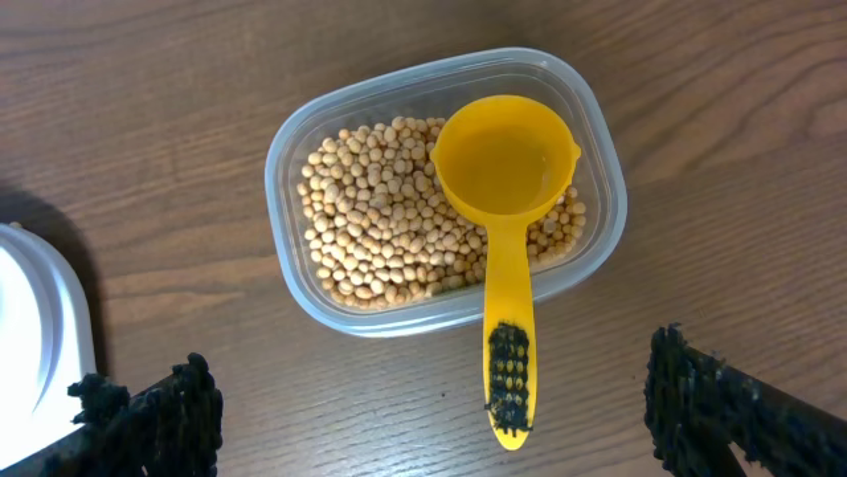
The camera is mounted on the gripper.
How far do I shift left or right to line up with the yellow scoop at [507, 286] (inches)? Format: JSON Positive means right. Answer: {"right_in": 1.5}
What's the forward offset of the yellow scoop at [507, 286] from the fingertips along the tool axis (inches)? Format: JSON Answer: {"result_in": 3.4}
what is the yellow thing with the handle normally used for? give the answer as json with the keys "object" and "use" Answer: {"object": "yellow scoop", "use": "scooping and transferring dry food or other loose material"}
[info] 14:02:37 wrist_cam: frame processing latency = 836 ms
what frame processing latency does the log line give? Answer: the log gives a frame processing latency of 836 ms.
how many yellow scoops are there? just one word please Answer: one
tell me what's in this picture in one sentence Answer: a yellow scoop rests on a clear plastic container of small round tan beans on a wooden table, with dark gripper fingers at the bottom corners and part of a white object on the left.
